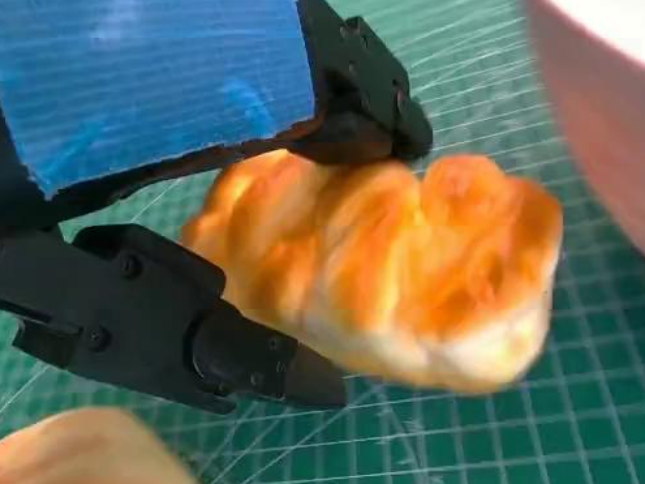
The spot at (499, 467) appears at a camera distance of 13 cm.
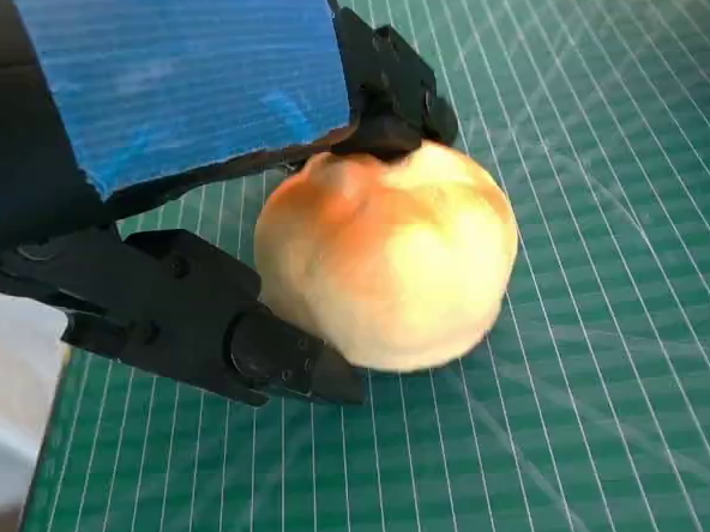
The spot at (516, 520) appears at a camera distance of 13 cm.
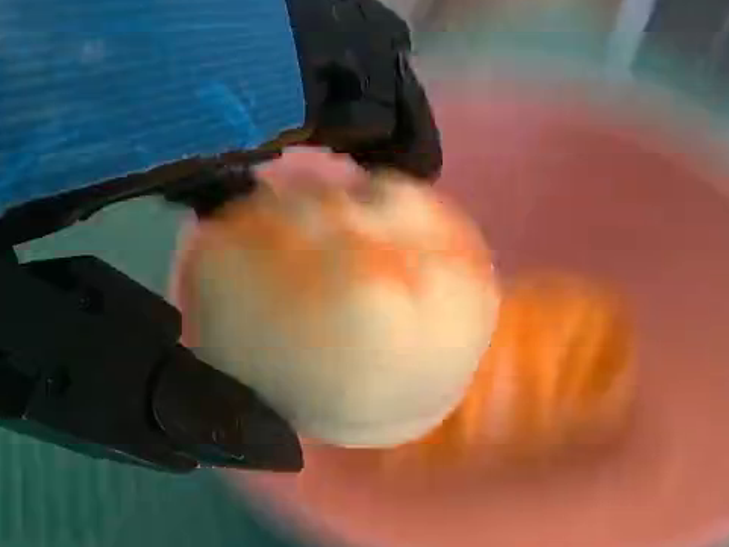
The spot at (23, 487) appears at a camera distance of 26 cm.
